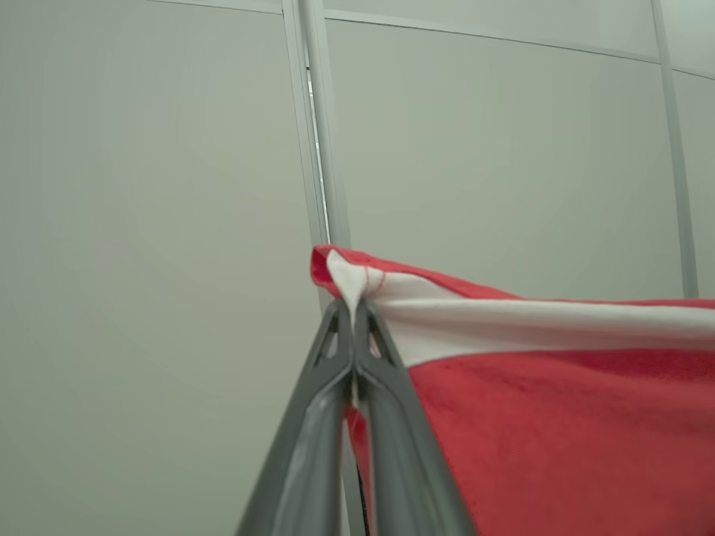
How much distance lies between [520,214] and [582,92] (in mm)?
380

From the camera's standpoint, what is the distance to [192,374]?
57.9 cm

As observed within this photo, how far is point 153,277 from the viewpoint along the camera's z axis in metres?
0.569

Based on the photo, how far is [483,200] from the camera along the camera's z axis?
78.7cm

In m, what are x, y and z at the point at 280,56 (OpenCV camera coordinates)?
(-0.136, -0.374, 0.659)

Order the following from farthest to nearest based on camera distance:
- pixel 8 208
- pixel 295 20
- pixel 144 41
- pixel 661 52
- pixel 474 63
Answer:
pixel 661 52 > pixel 474 63 > pixel 295 20 > pixel 144 41 > pixel 8 208

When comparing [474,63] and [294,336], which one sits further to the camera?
[474,63]

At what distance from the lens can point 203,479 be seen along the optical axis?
57.3cm

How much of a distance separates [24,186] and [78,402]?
1.062 ft

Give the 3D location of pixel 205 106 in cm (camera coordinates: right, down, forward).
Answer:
(-25.0, -26.6, 61.2)

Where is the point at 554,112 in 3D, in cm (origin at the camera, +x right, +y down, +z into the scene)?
(47.0, -37.0, 87.2)

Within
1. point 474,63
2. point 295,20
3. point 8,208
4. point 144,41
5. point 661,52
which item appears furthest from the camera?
point 661,52

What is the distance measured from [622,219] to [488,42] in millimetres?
560

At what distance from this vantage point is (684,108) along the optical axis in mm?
1036

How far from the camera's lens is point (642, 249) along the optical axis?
3.157ft

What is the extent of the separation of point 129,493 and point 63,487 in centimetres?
9.1

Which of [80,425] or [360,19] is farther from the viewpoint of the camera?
[360,19]

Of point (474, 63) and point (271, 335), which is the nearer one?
point (271, 335)

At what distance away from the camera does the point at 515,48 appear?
0.838 metres

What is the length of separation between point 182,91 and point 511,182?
0.669 meters

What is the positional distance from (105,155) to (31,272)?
20.0 centimetres

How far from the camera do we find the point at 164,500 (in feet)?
1.806

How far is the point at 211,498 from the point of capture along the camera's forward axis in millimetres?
575
